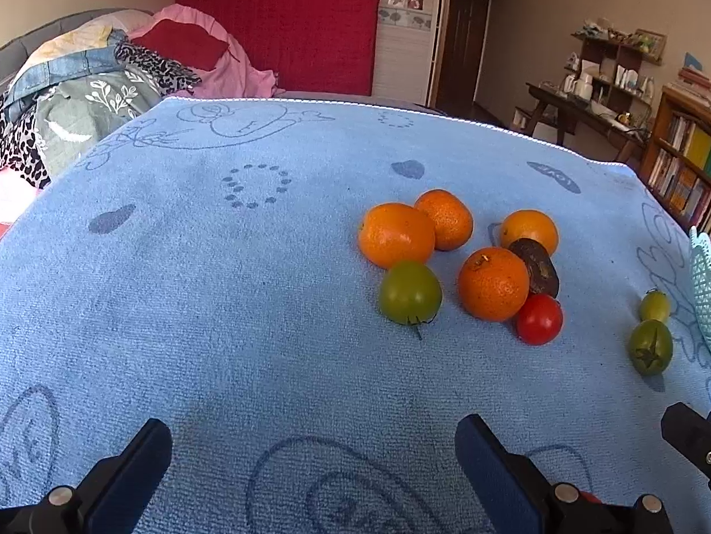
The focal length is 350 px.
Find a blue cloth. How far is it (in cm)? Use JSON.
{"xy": [191, 281], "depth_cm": 17.2}
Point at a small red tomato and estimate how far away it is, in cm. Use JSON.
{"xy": [538, 322], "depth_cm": 14.8}
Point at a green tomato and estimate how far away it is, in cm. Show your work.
Position in the image: (410, 289)
Endpoints: (400, 324), (421, 263)
Apparent size = sqrt((421 - 400)**2 + (324 - 263)**2) = 65 px
Physical size ~ 2.9 cm
Depth = focal length * physical size / apparent size = 350 * 2.9 / 65 = 15.6 cm
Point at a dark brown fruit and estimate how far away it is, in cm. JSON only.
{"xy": [544, 281], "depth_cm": 16.7}
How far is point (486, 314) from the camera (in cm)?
15.8
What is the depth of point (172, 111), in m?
0.370
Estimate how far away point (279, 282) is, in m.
0.175
